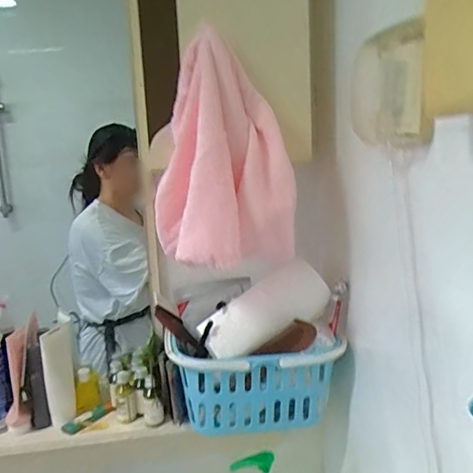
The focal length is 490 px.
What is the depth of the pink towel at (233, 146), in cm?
59.8
